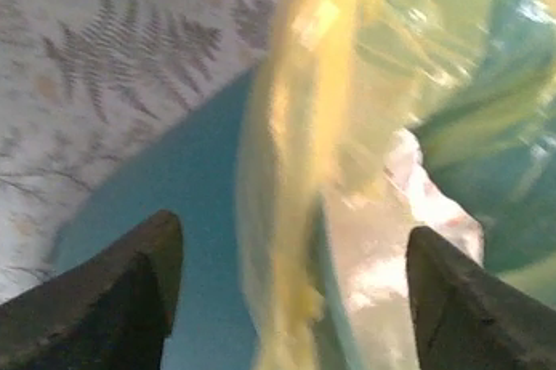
What distance lies between the trash bag at [503, 92] and the tips of the gripper? I need it in inches.

About 8.5 inches

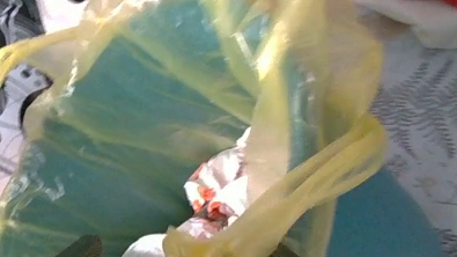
What distance lies between the trash bag at [182, 58] and the tips of the gripper? I need it in inches.

About 6.0 inches

